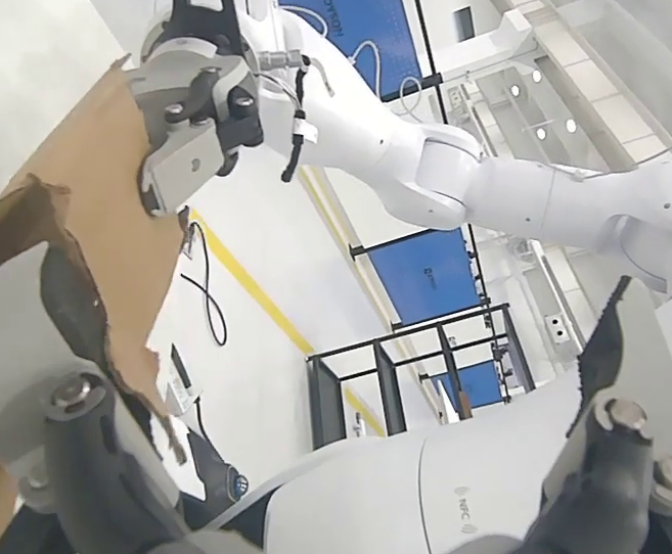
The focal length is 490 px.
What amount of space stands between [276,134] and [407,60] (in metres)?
3.152

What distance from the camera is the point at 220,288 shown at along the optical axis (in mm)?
1998

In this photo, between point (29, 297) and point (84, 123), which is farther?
point (84, 123)

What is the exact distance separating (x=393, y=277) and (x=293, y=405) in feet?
6.475

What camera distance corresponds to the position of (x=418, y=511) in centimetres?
44.4

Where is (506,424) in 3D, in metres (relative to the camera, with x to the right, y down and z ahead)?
(0.161, 0.139, 0.459)

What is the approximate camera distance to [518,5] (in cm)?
517.1

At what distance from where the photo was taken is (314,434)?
8.089 ft

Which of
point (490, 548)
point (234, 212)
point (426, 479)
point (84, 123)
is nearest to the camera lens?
point (490, 548)

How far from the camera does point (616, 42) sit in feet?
14.439

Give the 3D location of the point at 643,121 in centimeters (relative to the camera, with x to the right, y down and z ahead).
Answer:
(288.5, -145.8, 434.0)

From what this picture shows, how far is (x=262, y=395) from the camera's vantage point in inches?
81.78

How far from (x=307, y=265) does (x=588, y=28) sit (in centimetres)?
393.2

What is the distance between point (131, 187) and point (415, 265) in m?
3.892

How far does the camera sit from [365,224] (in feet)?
13.731

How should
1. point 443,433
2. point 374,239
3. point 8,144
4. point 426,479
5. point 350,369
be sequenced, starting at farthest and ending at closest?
point 374,239 → point 350,369 → point 443,433 → point 426,479 → point 8,144

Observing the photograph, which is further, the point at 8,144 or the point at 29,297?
the point at 8,144

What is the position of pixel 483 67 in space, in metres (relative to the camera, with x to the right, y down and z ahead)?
(1.705, -2.422, 5.479)

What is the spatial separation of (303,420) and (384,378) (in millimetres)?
459

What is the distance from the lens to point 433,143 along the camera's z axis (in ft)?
1.675

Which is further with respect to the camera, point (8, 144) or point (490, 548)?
point (8, 144)

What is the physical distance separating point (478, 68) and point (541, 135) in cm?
107.4

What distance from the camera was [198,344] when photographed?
1731 mm
